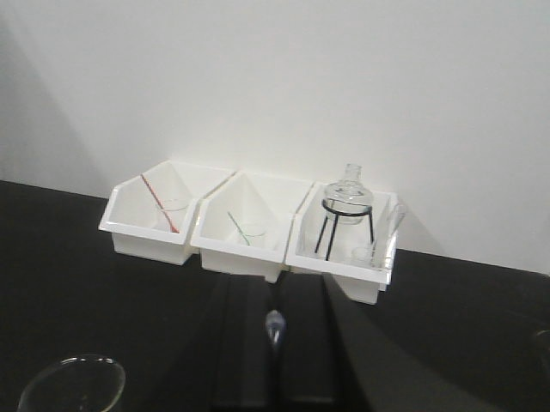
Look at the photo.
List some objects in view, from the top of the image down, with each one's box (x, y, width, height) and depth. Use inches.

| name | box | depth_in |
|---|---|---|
| white plastic bin | [99, 161, 135, 103] | 29.4 |
| clear glass flask | [325, 164, 49, 61] | 25.5 |
| white plastic bin | [191, 172, 121, 110] | 32.3 |
| white plastic bin | [285, 183, 114, 121] | 24.1 |
| clear glass beaker | [17, 354, 108, 58] | 14.1 |

